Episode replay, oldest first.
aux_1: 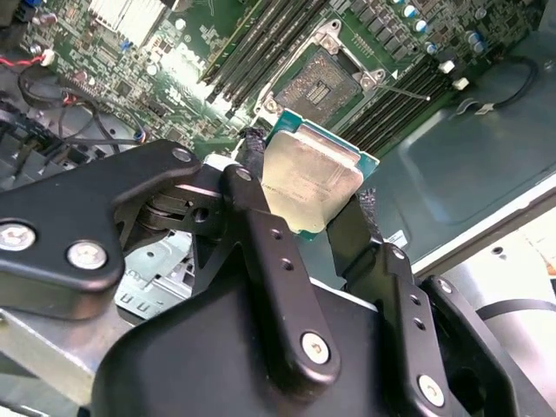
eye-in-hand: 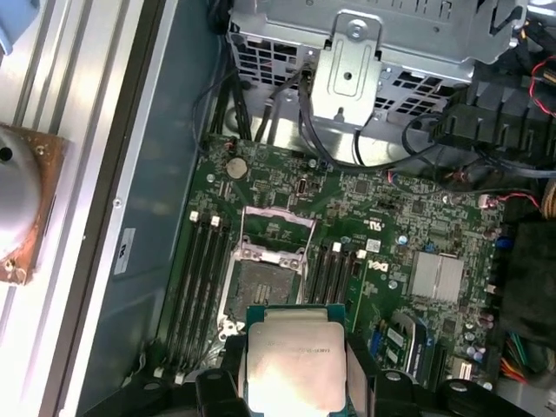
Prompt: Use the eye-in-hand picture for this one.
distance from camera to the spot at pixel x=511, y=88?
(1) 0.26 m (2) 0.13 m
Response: 1

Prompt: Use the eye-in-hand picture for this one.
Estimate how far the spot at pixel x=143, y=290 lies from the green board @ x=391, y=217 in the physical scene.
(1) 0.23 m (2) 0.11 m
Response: 1

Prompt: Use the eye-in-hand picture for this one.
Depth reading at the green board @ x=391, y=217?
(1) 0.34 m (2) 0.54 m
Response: 1

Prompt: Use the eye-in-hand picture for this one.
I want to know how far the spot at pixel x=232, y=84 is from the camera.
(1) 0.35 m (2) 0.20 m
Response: 1

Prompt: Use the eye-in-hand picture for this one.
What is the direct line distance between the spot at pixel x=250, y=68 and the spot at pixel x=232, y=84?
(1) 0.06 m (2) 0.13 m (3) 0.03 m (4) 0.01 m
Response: 3

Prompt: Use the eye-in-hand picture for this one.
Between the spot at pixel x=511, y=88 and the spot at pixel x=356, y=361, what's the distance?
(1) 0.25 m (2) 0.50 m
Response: 1

